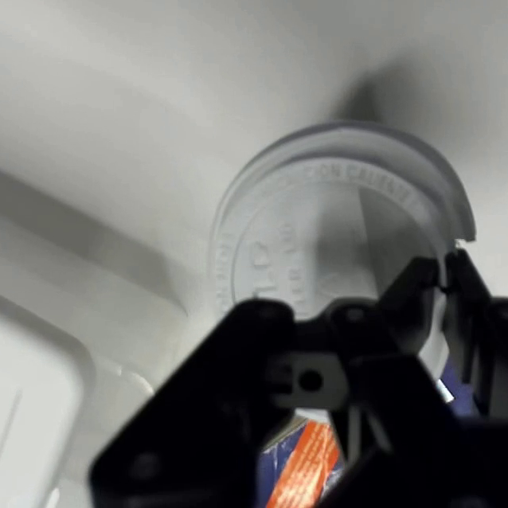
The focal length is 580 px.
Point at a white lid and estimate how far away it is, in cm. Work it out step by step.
Position in the image: (306, 240)
Opposite edges: (209, 252), (457, 178)
Apparent size = sqrt((457 - 209)**2 + (252 - 178)**2) = 259 px
Real size ~ 8.8 cm
Depth = focal length * real size / apparent size = 580 * 8.8 / 259 = 19.7 cm
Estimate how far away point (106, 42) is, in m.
0.33
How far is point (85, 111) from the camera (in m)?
0.34
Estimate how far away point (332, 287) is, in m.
0.20
